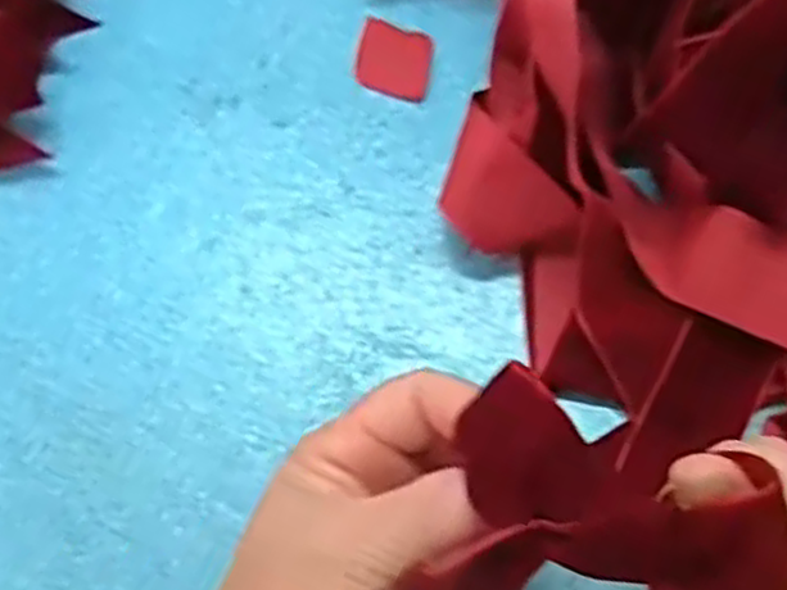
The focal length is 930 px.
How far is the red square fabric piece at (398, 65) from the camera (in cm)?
41.4
